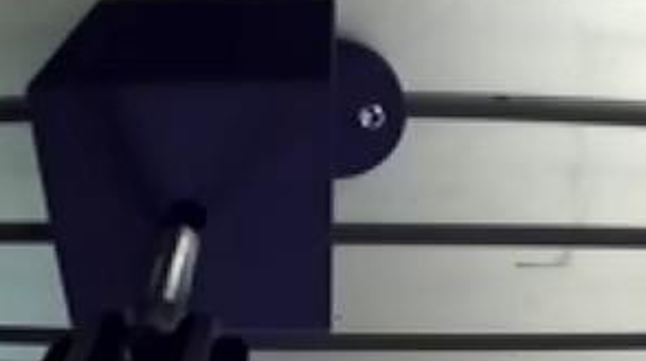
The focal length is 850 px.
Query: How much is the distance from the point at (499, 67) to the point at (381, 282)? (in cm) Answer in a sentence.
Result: The estimated distance from the point at (381, 282) to the point at (499, 67) is 9.2 cm.
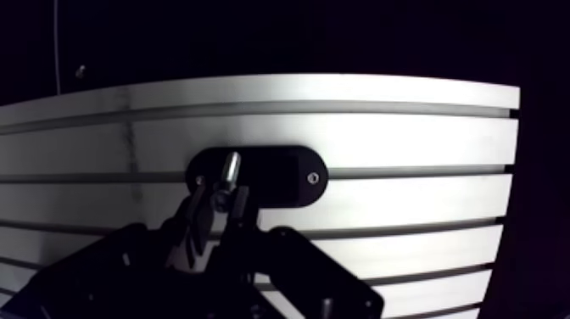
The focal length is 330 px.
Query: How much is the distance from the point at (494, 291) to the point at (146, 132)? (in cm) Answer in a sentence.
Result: The estimated distance from the point at (146, 132) to the point at (494, 291) is 39.5 cm.
